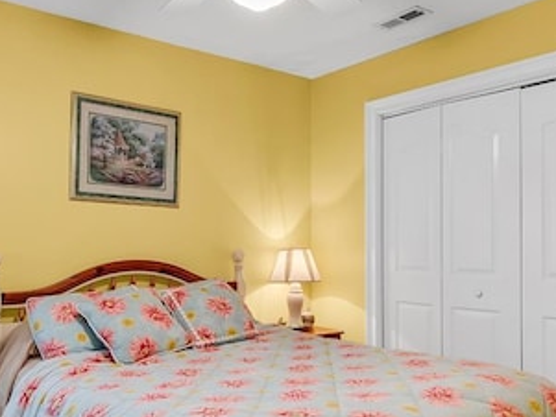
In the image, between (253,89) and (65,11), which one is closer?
(65,11)

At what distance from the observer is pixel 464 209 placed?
12.1 feet

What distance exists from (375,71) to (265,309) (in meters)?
1.81

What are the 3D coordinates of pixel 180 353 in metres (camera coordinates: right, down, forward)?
(-0.46, 0.68, 2.71)

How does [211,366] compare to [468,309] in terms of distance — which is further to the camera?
[468,309]

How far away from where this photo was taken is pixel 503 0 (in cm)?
336

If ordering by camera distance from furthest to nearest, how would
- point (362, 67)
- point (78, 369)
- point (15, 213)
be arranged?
point (362, 67), point (15, 213), point (78, 369)

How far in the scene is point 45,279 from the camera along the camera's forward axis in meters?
3.15

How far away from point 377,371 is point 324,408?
0.59 metres

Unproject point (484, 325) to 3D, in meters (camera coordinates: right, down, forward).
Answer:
(1.20, 0.69, 3.55)

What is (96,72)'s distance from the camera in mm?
3445

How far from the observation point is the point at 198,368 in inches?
94.3

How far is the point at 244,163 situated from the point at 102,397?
243 cm

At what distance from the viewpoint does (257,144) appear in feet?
13.9

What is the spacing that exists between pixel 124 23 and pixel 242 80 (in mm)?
1007

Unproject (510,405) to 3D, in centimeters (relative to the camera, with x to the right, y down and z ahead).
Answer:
(74, 63, 193)

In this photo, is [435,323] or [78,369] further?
[435,323]

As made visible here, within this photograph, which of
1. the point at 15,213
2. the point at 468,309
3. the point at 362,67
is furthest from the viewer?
the point at 362,67

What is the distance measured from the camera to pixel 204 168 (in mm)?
3932

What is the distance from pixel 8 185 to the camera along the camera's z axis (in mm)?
3050

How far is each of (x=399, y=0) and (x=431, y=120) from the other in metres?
0.88

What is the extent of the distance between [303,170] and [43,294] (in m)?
2.18

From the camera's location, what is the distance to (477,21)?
3609 millimetres
